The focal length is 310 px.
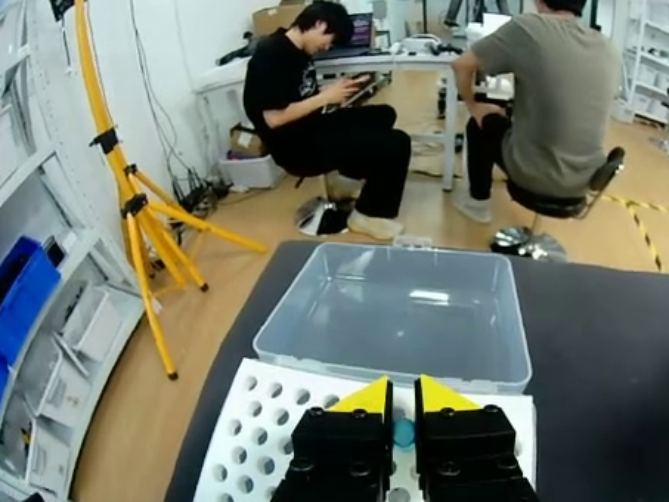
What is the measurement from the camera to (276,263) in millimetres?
281

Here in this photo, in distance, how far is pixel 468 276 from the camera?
19.1 centimetres

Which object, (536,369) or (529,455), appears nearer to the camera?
(529,455)

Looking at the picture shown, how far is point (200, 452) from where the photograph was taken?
0.530 ft

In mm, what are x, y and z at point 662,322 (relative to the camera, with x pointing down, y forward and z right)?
(58, 144, 261)

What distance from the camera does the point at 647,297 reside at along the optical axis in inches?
6.49

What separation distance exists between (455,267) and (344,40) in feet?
4.20

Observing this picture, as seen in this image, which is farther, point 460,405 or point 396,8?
point 396,8

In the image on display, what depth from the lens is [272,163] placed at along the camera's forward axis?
189.1cm

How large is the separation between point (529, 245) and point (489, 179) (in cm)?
35.6

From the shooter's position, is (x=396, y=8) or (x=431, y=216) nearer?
(x=431, y=216)

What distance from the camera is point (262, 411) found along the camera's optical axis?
0.382ft

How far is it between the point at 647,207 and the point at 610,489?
217.7 centimetres

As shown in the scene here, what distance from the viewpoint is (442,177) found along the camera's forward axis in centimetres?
173.6

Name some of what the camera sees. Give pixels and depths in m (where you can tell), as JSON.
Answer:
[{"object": "white tip rack", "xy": [260, 448], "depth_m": 0.105}, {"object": "clear plastic box", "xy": [393, 315]}]

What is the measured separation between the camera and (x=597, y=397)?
13.0cm

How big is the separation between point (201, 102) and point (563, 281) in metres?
2.15

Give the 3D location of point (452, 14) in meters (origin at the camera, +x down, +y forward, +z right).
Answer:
(-2.086, 2.006, 0.877)
